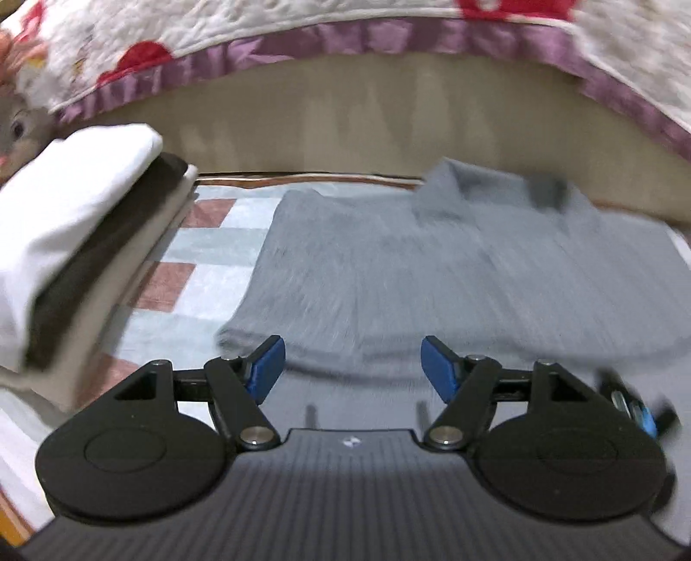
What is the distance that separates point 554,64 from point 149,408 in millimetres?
403

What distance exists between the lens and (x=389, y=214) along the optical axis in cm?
38.3

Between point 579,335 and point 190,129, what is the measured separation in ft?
1.944

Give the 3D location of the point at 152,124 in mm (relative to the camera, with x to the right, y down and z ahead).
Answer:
(-339, -254, 431)

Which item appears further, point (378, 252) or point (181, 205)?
point (181, 205)

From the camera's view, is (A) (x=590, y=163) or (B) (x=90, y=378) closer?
(B) (x=90, y=378)

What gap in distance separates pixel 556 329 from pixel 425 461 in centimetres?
27.1

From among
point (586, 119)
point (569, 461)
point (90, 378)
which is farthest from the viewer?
point (586, 119)

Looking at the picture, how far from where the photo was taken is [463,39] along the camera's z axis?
0.282m

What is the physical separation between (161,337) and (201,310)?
5.4cm

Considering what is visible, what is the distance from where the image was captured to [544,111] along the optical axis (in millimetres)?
328

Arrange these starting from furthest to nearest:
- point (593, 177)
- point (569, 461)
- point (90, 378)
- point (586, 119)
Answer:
point (593, 177)
point (586, 119)
point (90, 378)
point (569, 461)

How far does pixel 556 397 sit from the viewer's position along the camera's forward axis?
75 millimetres

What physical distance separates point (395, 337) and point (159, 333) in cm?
23.7

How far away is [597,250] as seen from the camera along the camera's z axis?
1.051 ft

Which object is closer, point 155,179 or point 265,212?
point 155,179

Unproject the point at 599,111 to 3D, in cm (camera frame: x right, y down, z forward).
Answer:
(33.7, -21.8, 29.7)

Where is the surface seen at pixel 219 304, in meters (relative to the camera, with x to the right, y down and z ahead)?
(-0.136, 0.033, 0.313)

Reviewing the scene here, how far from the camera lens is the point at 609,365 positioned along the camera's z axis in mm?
222

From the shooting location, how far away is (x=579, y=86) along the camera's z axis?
0.273 m

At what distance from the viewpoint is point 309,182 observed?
1.544 feet

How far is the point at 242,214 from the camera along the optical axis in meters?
0.420

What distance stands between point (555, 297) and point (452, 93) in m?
0.272
